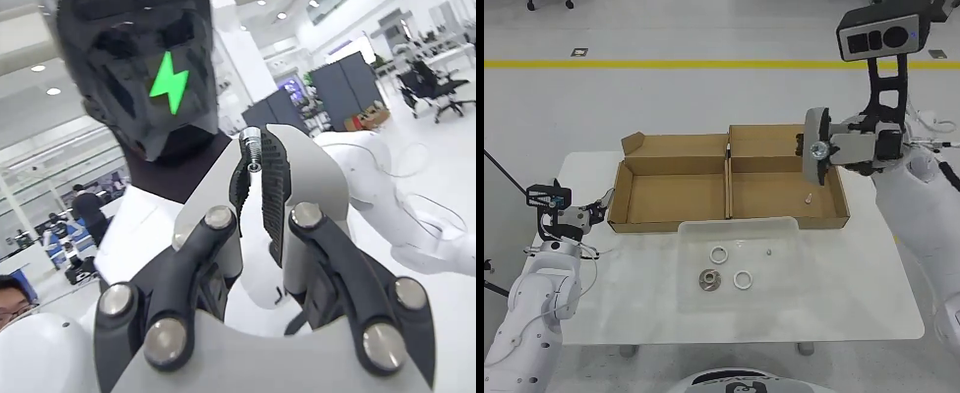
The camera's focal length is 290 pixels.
measured depth of the small bolt near (250, 139) = 0.13 m.
the spot at (170, 22) depth estimate = 0.27 m.
the spot at (131, 39) depth estimate = 0.27 m.
far object the spot at (88, 70) vs the spot at (288, 9) = The spot at (288, 9).
depth to the spot at (69, 159) = 6.02 m.
the spot at (22, 217) camera distance = 5.76 m.
measured depth of the spot at (421, 111) = 4.10 m.
Distance (the small bolt near (250, 139), the spot at (69, 159)) = 6.82 m.
